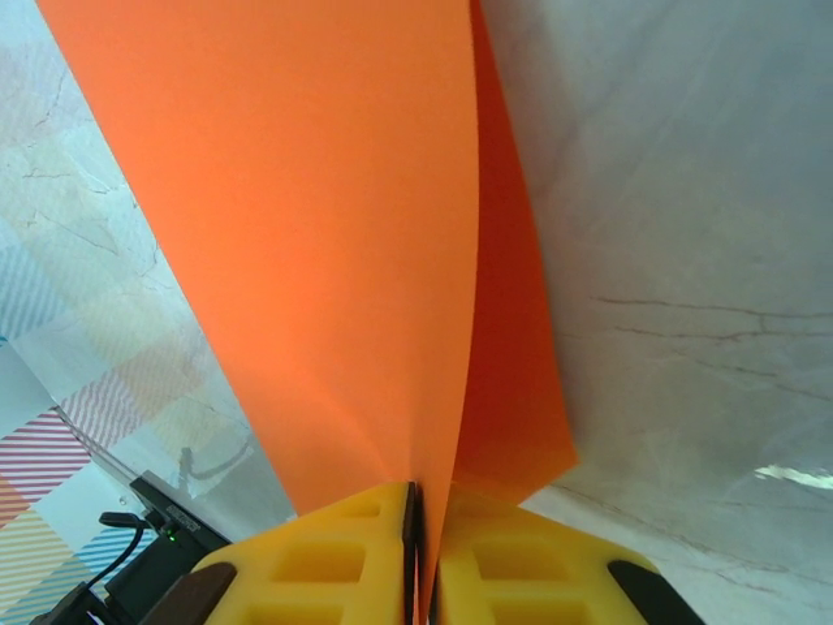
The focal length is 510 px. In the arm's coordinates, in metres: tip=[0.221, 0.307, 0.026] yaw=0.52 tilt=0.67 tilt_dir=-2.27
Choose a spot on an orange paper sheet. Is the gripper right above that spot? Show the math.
Orange paper sheet: at (314, 172)
Going straight down, the gripper lands at: (438, 482)
Gap right in the image ≈ -0.033 m
Gap up in the image ≈ 0.051 m
Image right, in the arm's axes = (cos(yaw), sin(yaw)) = (cos(0.52), sin(0.52)) = (0.868, 0.497)
Image up, in the arm's axes = (-sin(yaw), cos(yaw)) = (-0.497, 0.868)
Move = gap right × image right + gap up × image up = -0.033 × (0.868, 0.497) + 0.051 × (-0.497, 0.868) = (-0.054, 0.028) m
Target = tip + move = (0.221, 0.307) + (-0.054, 0.028) = (0.167, 0.335) m
Length of the move = √((-0.054)² + 0.028²) = 0.061 m
Lined up (within 0.02 m)? 0.061 ≥ 0.02, so no
